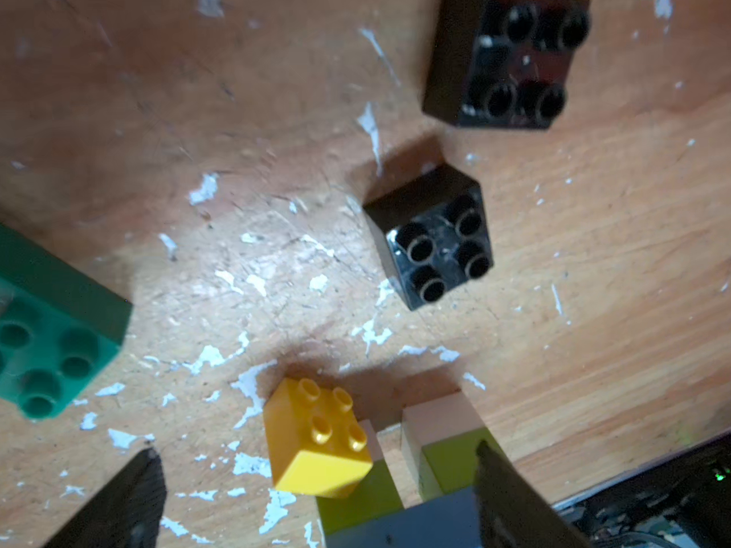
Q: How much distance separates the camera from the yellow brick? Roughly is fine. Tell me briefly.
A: Roughly 131 mm from the viewpoint.
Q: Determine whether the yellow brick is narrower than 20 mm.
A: No.
